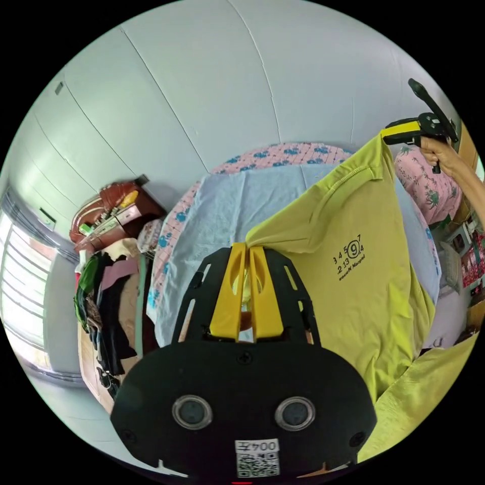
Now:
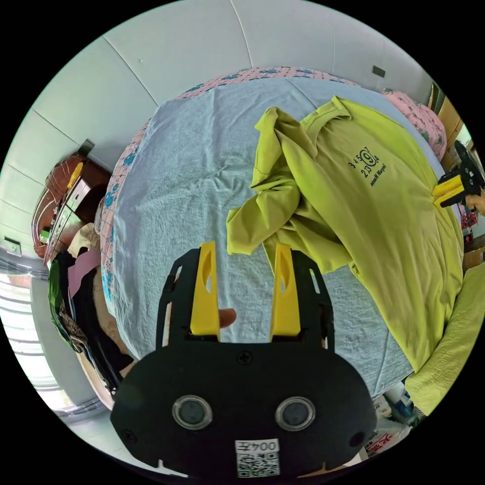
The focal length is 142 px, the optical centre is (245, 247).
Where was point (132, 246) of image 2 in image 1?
[178, 282]
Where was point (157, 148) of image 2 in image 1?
[201, 221]
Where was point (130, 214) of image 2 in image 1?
[180, 264]
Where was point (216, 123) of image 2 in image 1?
[240, 215]
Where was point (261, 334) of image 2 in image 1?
hidden
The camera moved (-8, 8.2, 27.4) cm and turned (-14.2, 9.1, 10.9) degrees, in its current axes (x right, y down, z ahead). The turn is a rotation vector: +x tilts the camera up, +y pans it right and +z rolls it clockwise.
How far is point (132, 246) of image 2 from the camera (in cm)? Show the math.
Same point in image 1: (178, 282)
Lens distortion: too large to triangulate
Depth ≈ 29.6 cm
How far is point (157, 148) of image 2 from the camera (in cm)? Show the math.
Same point in image 1: (201, 221)
Lens distortion: too large to triangulate
Depth ≈ 35.8 cm
